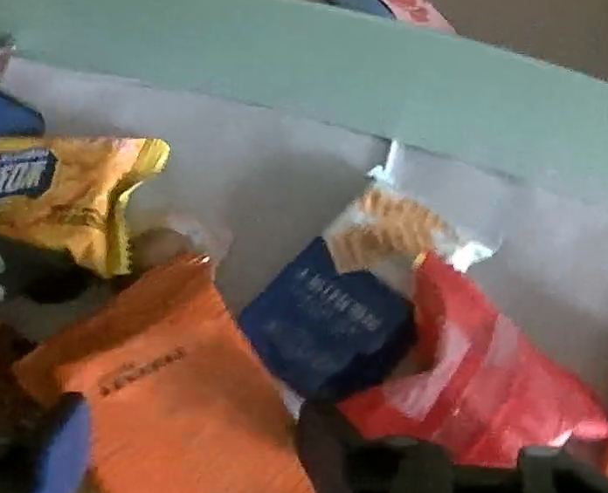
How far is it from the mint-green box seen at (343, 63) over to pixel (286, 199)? 0.054 meters
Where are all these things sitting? In a pale-lined bin with a green rim
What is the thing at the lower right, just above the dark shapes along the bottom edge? A shiny red packet
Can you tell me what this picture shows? Several colourful snack-style packets, including yellow, orange, blue and red ones, lie close together in front of a pale green edge, with dark gripper parts at the bottom.
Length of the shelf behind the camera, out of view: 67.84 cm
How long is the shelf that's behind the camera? The shelf behind the camera is 67.84 cm long.
